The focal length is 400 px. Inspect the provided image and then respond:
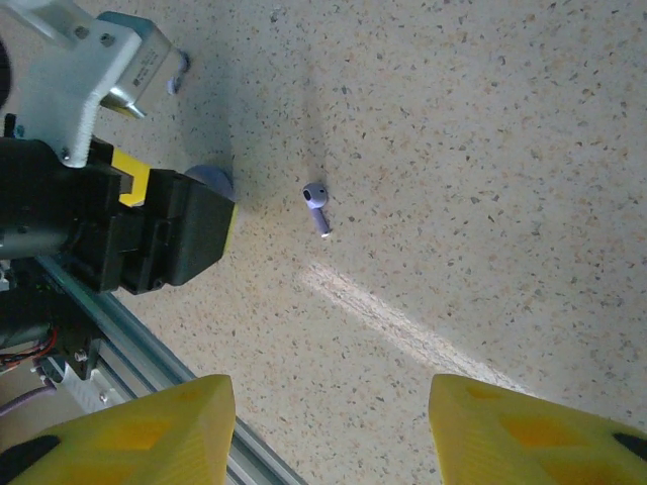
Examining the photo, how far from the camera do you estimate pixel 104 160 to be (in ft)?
0.673

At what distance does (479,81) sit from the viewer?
0.188 metres

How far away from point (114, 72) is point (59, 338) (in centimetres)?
39.3

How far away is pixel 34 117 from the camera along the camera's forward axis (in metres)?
0.186

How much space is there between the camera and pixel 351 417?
25.3 centimetres

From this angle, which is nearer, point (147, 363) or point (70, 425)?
point (70, 425)

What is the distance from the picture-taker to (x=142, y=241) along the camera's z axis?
0.205 metres

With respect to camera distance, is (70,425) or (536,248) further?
(536,248)

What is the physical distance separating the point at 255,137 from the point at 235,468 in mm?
264

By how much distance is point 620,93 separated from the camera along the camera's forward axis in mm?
160

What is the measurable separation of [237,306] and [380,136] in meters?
0.164

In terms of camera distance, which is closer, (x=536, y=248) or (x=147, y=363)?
(x=536, y=248)

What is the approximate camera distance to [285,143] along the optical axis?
0.837 ft

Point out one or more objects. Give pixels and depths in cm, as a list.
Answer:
- aluminium rail (152, 354): 37.3 cm

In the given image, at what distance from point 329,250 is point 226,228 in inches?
2.60

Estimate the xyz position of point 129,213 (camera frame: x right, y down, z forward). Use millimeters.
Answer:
(-95, -16, 191)

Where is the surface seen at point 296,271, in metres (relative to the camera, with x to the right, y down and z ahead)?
(-0.019, 0.016, 0.263)

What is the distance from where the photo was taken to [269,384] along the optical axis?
0.951 feet
